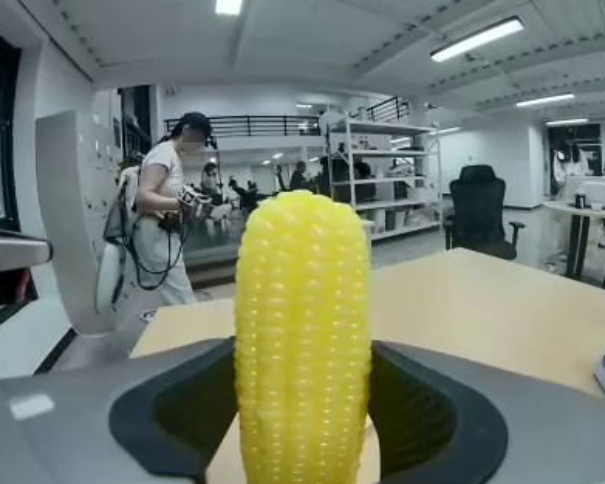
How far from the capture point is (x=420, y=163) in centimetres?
374.2

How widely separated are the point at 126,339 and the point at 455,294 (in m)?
2.15

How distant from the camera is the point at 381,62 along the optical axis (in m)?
2.51

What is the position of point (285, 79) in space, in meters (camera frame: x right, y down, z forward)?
(-0.258, -2.318, 2.875)

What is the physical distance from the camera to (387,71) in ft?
10.10

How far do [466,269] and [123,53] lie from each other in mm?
3565

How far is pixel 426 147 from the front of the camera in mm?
3578

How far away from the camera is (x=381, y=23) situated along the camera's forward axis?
6.177ft

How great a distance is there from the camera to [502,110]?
3500 mm

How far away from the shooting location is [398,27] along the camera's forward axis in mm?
1911

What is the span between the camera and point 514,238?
55.97 inches

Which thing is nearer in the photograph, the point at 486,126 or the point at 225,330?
the point at 225,330

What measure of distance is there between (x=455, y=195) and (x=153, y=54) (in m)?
3.64

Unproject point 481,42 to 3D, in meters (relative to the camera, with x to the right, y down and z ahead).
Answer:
(1.854, -2.026, 1.510)

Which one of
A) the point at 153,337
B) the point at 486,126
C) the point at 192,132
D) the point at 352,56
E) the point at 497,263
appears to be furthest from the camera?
the point at 486,126

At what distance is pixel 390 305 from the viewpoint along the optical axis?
1.576ft

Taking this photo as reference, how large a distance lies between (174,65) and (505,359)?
361.0cm

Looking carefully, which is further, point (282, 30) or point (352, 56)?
point (352, 56)

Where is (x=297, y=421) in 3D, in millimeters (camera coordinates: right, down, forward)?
(-3, 84, 95)

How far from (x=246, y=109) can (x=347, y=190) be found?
3961 millimetres

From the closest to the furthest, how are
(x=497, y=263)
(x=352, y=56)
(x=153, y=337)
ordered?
(x=153, y=337) → (x=497, y=263) → (x=352, y=56)

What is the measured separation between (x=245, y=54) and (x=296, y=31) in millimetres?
772

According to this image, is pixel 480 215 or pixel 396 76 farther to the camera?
pixel 396 76
